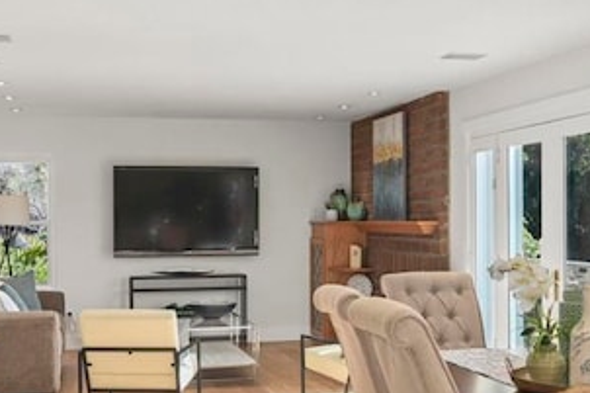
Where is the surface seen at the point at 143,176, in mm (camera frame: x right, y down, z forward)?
(-1553, -198, 9225)

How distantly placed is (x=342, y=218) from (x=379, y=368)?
21.6 ft

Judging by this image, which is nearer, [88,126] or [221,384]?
[221,384]

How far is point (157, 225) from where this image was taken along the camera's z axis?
9248 millimetres

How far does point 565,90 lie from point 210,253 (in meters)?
4.58

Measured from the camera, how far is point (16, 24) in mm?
4817

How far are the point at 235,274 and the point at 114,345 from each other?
13.8 ft

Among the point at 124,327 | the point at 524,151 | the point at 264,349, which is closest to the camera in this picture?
the point at 124,327

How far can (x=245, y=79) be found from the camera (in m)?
6.81

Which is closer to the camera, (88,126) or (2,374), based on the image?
(2,374)

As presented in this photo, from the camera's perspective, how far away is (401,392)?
2616 millimetres

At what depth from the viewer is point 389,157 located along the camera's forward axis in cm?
867

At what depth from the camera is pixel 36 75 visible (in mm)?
6537

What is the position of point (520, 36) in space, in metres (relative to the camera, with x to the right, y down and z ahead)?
(1.30, -0.93, 5.32)

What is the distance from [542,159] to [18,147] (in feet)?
17.4

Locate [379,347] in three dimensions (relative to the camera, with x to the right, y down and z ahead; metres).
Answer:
(0.26, 0.46, 2.73)

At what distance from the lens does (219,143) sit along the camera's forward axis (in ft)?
31.4

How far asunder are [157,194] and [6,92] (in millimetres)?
2225

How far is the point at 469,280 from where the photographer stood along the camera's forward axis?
414 centimetres

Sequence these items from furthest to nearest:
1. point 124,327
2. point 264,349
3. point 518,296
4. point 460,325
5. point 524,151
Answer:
point 264,349 > point 524,151 > point 124,327 > point 460,325 > point 518,296

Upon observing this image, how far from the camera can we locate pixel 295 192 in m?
9.79

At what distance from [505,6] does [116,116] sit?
539 centimetres
